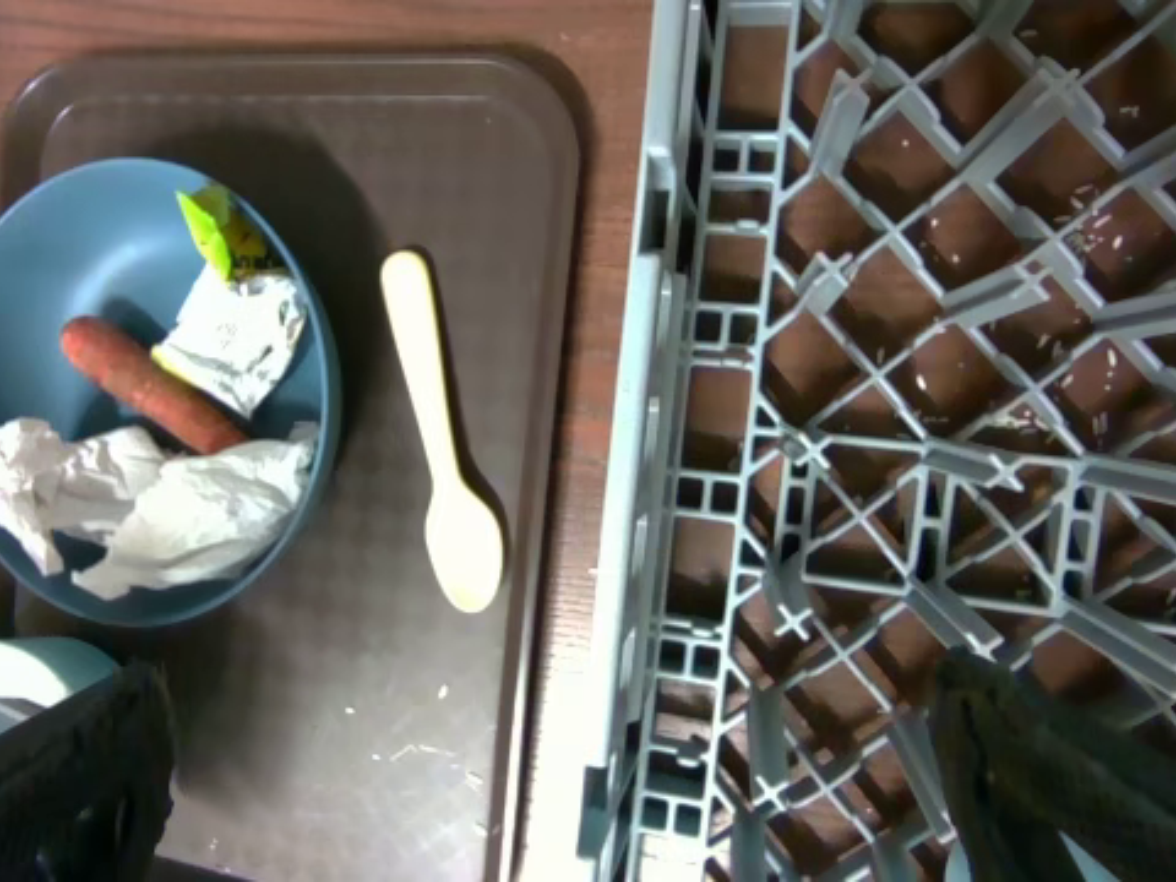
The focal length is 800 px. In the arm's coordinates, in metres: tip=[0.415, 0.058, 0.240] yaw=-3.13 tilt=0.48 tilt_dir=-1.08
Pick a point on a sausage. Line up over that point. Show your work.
Sausage: pixel (99, 346)
Spot straight below the gripper: (671, 525)
Error right in the picture ~ -0.262 m
Error up in the picture ~ 0.075 m
Picture right, in the arm's axes = (cos(yaw), sin(yaw)) = (cos(-3.13), sin(-3.13)) = (-1.000, -0.012)
Picture up, in the arm's axes = (-sin(yaw), cos(yaw)) = (0.012, -1.000)
Move = error right * picture right + error up * picture up = -0.262 * (-1.000, -0.012) + 0.075 * (0.012, -1.000) = (0.263, -0.072) m
New position = tip + move = (0.415, 0.058) + (0.263, -0.072) = (0.678, -0.014) m
Length of the move = sqrt(0.263**2 + (-0.072)**2) = 0.273 m
Lined up already (within 0.02 m)? 0.273 >= 0.02, so no
